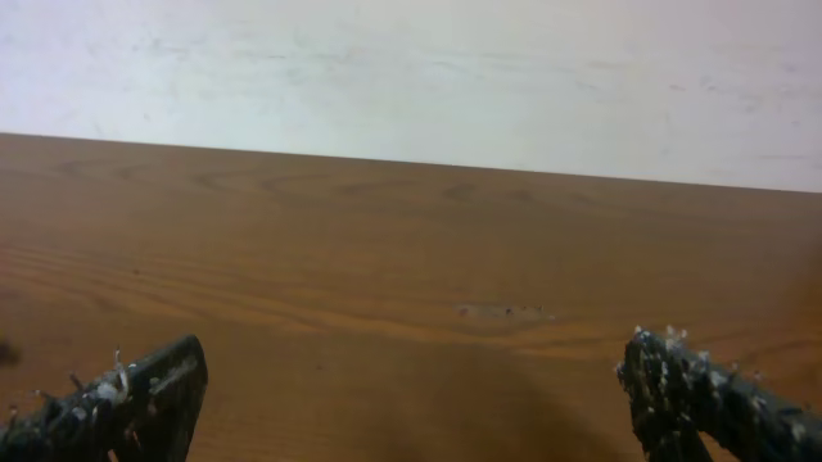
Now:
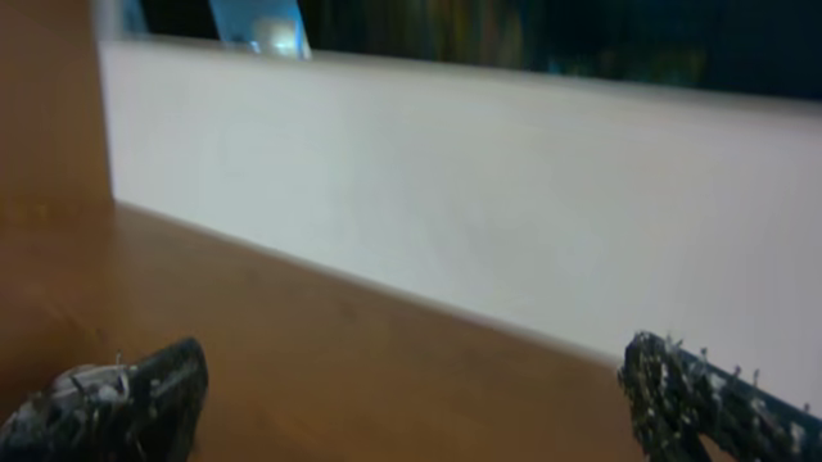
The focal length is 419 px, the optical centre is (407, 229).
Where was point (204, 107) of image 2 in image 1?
out of view
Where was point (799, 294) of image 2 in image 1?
[652, 65]
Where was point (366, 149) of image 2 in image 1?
out of view
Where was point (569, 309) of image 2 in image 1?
[447, 132]
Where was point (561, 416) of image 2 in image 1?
[451, 231]
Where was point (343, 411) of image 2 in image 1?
[210, 280]
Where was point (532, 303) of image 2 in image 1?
[409, 134]
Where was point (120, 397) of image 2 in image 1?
on the gripper
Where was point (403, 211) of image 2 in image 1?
[243, 54]
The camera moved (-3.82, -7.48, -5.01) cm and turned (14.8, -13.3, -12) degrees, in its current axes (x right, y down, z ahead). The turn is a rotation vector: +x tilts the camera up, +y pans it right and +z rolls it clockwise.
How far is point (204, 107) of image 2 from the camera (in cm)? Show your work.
Same point in image 1: out of view, so can't triangulate
Estimated depth: about 79.6 cm
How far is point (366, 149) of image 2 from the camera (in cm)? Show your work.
Same point in image 1: out of view, so can't triangulate
Estimated depth: about 67.4 cm
